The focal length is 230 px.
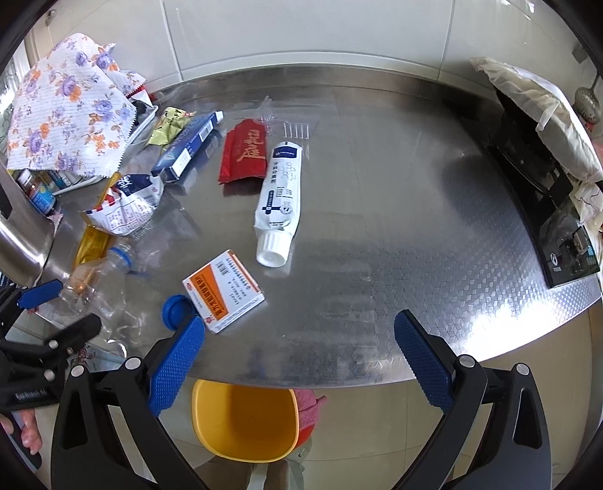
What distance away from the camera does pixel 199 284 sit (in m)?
0.170

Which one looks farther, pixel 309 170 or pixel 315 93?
pixel 315 93

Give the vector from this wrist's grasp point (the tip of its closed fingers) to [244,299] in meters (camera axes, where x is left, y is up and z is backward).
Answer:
(0.043, -0.002, -0.036)

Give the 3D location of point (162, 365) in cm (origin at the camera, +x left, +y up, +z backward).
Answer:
(5.0, -4.3, -6.5)

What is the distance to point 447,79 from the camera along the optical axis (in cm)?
34.6

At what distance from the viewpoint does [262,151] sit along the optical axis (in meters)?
0.258

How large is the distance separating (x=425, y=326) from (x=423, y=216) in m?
0.116

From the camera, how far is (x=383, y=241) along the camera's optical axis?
0.205 m

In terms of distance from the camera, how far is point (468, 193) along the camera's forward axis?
0.238 metres

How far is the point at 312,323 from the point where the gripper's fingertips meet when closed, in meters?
0.048

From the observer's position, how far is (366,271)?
0.191 metres

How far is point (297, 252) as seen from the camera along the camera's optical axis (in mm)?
203

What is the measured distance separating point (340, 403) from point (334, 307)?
794 mm

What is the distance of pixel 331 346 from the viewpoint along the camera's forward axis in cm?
16.1

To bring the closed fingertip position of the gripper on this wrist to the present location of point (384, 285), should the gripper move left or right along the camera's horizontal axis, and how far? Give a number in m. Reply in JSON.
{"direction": "right", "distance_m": 0.069}

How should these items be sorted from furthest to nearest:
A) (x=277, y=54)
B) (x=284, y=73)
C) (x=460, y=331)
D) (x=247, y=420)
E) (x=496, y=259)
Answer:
1. (x=247, y=420)
2. (x=284, y=73)
3. (x=277, y=54)
4. (x=496, y=259)
5. (x=460, y=331)

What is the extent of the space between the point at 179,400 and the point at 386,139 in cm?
113.9

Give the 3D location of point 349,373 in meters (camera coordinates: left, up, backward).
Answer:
(-0.036, -0.093, -0.150)

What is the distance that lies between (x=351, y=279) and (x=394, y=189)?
0.398ft

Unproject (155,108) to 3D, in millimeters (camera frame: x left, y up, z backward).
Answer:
(328, 313, -376)

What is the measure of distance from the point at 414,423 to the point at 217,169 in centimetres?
106.5

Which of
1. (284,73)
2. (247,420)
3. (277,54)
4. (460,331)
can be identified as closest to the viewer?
(460,331)

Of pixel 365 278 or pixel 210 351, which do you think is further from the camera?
pixel 365 278

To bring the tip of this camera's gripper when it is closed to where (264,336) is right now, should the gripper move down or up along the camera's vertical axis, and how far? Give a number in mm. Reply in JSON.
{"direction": "down", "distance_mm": 32}

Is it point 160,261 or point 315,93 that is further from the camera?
point 315,93

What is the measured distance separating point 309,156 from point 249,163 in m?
0.076

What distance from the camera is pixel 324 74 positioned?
14.98 inches
